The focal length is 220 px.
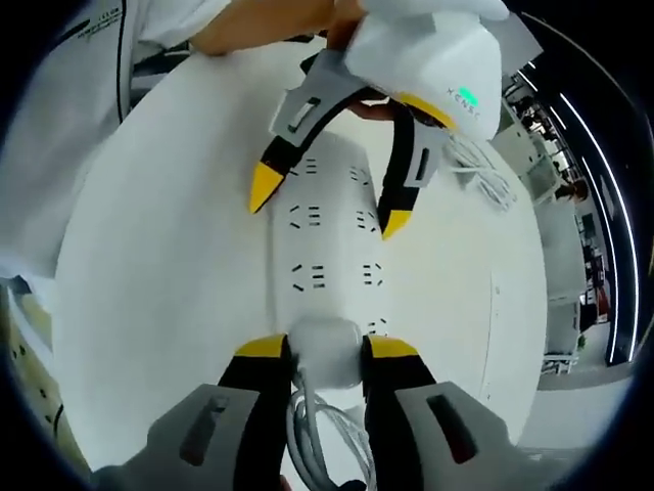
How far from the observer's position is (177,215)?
0.489ft

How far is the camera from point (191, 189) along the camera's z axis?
0.159 m

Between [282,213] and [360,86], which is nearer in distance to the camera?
[360,86]

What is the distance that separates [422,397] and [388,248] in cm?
17.6

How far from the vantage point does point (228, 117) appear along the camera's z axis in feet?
0.622

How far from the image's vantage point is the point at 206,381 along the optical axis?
0.124 m

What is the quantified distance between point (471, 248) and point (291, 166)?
0.968 feet

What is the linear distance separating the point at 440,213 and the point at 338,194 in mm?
178

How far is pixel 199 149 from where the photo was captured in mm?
169

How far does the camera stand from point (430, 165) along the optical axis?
144mm

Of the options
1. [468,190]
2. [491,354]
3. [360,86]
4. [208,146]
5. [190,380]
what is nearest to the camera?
[360,86]

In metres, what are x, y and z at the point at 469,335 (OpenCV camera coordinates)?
(0.205, 0.130, 0.239)

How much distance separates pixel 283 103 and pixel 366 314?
15.7cm

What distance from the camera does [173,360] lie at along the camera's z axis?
11.8cm

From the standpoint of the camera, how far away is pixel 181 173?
15.8 cm

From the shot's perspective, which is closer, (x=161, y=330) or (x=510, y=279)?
(x=161, y=330)

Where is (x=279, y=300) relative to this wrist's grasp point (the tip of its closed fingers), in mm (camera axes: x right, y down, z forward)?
(-46, -14, 27)

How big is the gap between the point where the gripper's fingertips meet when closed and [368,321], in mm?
35

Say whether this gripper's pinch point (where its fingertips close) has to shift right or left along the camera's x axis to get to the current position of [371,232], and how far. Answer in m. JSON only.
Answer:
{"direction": "right", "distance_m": 0.027}

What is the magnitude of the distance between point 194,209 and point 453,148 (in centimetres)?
38.6

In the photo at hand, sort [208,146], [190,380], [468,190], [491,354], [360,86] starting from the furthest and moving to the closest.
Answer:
[468,190] → [491,354] → [208,146] → [190,380] → [360,86]

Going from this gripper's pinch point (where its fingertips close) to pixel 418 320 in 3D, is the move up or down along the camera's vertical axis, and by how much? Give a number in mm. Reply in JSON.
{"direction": "down", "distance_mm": 28}

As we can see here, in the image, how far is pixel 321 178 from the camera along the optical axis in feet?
0.576

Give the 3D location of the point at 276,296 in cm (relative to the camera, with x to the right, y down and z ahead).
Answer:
(-3.8, 4.0, 16.0)

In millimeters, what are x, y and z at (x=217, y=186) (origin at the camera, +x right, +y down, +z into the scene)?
(-96, -51, 169)

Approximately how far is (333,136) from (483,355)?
0.383 m

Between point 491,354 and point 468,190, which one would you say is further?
point 468,190
